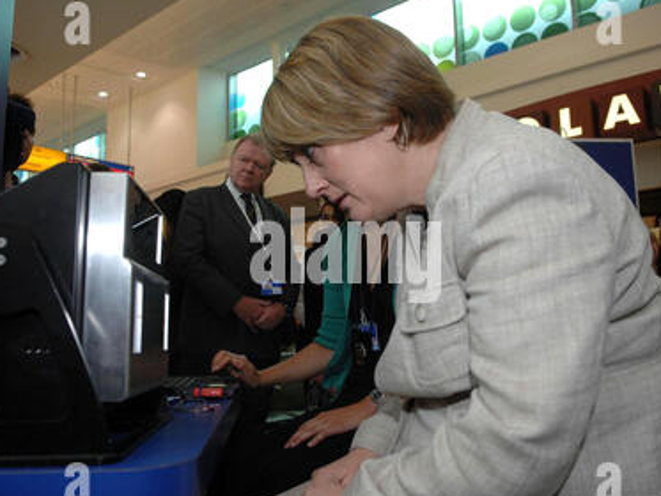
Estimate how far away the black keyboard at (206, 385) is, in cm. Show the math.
Endpoints: (165, 387), (239, 387)
Actual size ≈ 17.3 cm
Size in pixels = 239 - 165 = 74 px
Focal length ≈ 520 px
Distance = focal length * actual size / size in pixels = 520 * 17.3 / 74 = 121.6 cm
